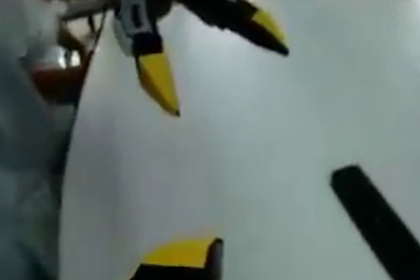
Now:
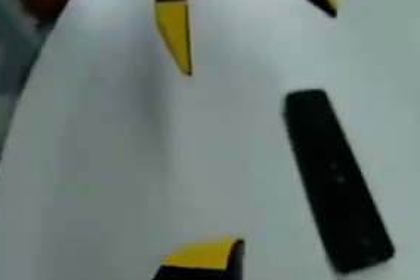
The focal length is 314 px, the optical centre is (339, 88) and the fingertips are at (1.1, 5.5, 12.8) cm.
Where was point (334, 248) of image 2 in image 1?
[395, 273]
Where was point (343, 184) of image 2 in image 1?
[380, 223]
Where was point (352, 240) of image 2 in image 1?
[405, 265]
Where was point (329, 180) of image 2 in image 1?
[371, 221]
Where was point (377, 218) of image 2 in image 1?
[416, 244]
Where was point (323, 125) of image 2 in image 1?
[362, 188]
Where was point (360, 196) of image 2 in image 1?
[399, 229]
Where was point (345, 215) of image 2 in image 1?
[396, 249]
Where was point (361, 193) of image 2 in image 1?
[399, 227]
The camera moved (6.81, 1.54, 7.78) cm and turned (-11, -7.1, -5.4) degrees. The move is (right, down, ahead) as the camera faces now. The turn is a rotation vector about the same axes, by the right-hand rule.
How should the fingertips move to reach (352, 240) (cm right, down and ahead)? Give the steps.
Match in image 1: (405, 265)
Lens distortion: too large to triangulate
Depth ≈ 17.7 cm
Right of the camera ≈ 0.8 cm
Down from the camera ≈ 9.3 cm
From the fingertips = (right, down, depth) - fingertips = (0.8, 9.3, 17.7) - (1.1, 5.5, 12.8) = (-0.3, 3.8, 4.9) cm
Between the fingers? no
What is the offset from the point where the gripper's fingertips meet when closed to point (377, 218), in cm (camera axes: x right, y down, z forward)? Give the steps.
Match in image 1: (416, 244)
Lens distortion: too large to triangulate
Depth ≈ 19.0 cm
Right of the camera ≈ 2.4 cm
Down from the camera ≈ 8.4 cm
From the fingertips = (right, down, depth) - fingertips = (2.4, 8.4, 19.0) - (1.1, 5.5, 12.8) = (1.3, 2.9, 6.2) cm
Between the fingers? no
